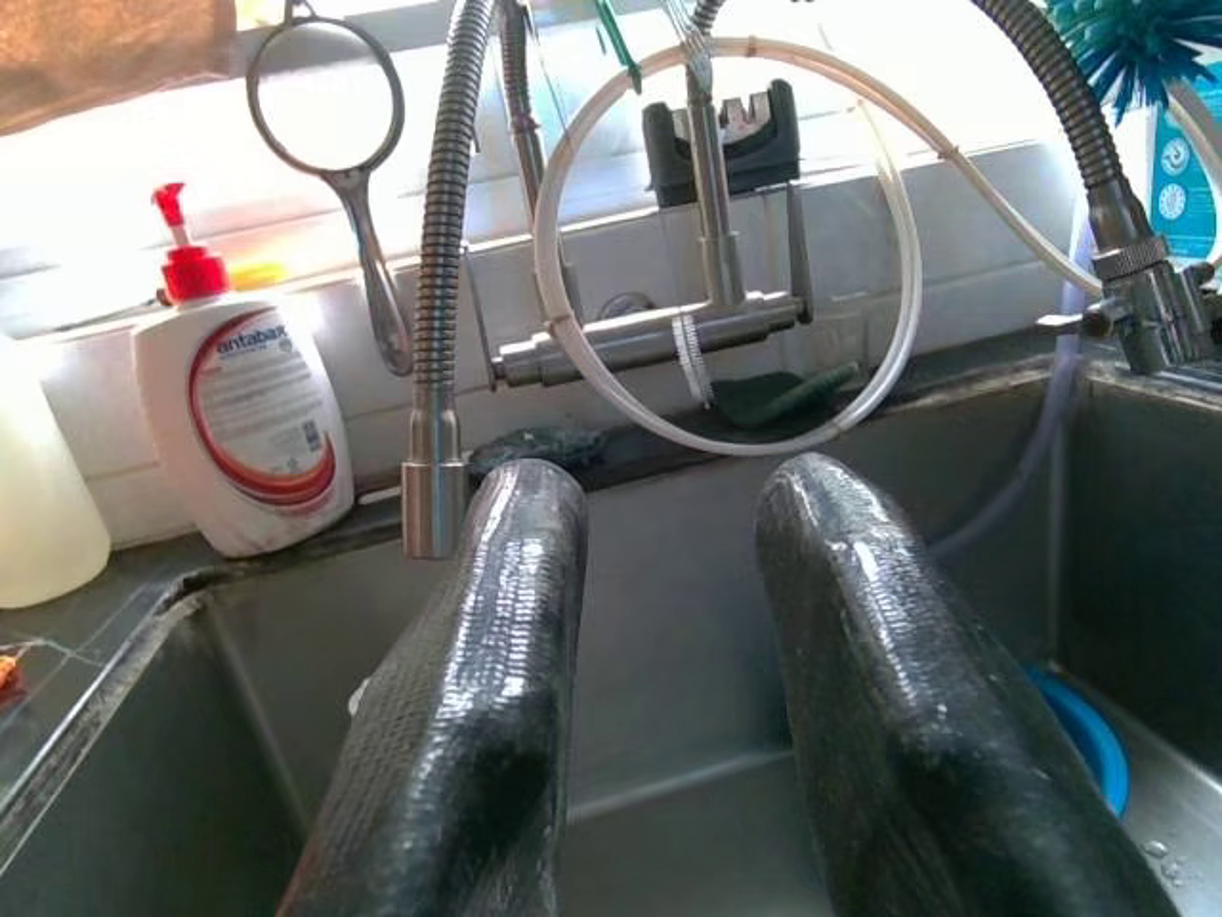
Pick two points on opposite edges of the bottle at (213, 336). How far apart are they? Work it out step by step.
True span ≈ 19.1 cm
Opposite edges: (160, 189), (289, 543)
Span in the image = √((289 − 160)² + (543 − 189)²) = 377 px
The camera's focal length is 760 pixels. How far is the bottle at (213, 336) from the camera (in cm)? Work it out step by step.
Depth = focal length × true span ÷ span in the image = 760 × 19.1 ÷ 377 = 38.5 cm
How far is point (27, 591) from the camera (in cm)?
40.7
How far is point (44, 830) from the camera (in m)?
0.25
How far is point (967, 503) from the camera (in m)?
0.49
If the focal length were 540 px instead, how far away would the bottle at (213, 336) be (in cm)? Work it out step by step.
Depth = focal length × true span ÷ span in the image = 540 × 19.1 ÷ 377 = 27.4 cm
